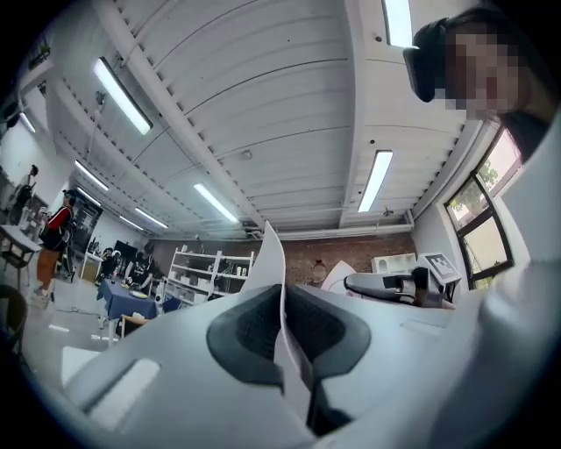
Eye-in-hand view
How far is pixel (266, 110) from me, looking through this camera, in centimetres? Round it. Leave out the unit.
117
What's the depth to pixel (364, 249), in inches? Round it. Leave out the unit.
110
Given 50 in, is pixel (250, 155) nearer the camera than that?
No.
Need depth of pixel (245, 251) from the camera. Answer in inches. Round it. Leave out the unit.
140
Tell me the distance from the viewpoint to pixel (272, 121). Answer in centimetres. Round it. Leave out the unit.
127
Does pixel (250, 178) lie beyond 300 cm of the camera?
No.
